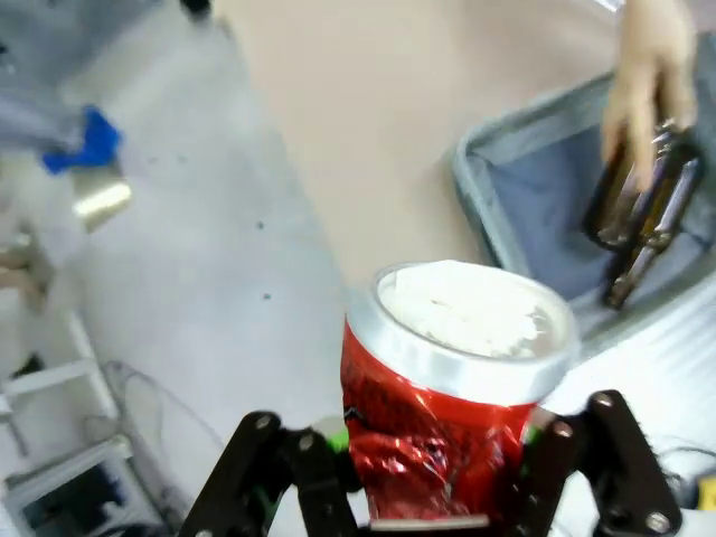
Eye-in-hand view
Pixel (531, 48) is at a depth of 38 cm.
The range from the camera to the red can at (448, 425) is 9 cm.
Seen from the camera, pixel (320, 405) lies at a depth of 132 cm.
